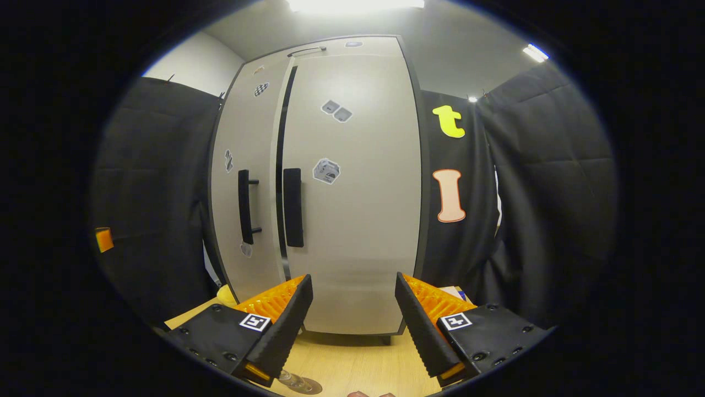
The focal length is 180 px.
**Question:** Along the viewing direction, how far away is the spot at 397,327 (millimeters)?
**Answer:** approximately 339 millimeters

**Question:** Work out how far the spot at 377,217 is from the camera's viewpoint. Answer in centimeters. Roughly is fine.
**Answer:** approximately 30 centimeters

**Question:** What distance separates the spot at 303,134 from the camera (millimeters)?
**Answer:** approximately 290 millimeters

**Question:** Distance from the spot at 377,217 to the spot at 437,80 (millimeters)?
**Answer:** approximately 1311 millimeters

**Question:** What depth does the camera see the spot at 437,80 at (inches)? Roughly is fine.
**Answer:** approximately 34 inches

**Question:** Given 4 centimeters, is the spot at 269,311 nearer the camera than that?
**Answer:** no

